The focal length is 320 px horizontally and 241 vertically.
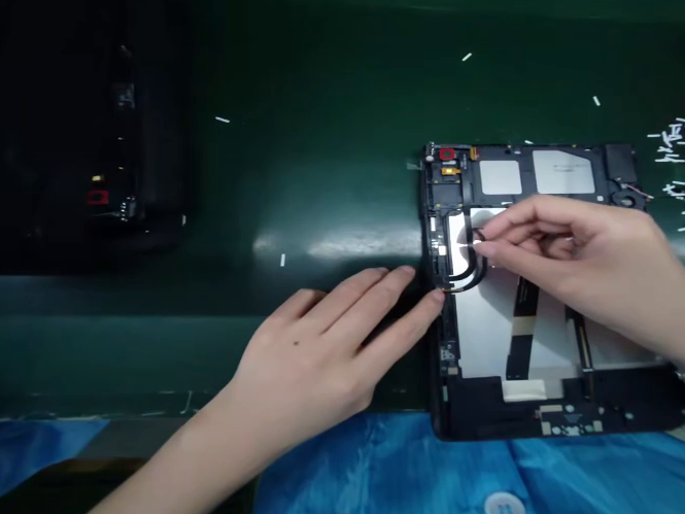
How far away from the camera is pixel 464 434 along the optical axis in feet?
0.62

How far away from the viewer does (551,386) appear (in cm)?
18.7

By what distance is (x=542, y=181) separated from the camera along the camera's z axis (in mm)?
193

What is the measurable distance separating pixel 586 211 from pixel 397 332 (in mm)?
120

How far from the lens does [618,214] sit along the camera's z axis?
0.12m

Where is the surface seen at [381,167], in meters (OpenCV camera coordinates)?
(0.031, -0.094, 0.241)

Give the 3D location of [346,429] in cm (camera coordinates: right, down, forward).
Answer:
(0.6, 18.4, 28.3)

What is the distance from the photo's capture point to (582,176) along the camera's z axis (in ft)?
0.62

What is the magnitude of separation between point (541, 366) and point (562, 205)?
13.5 centimetres

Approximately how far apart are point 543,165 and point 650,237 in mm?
104

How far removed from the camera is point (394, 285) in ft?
0.58

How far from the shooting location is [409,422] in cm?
24.9

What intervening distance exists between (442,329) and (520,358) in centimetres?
5.4

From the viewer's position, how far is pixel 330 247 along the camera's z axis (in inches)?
8.63

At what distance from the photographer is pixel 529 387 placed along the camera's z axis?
189 mm

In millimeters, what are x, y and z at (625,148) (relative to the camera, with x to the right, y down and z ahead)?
(195, -99, 184)

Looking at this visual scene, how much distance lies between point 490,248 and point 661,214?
15.9 centimetres
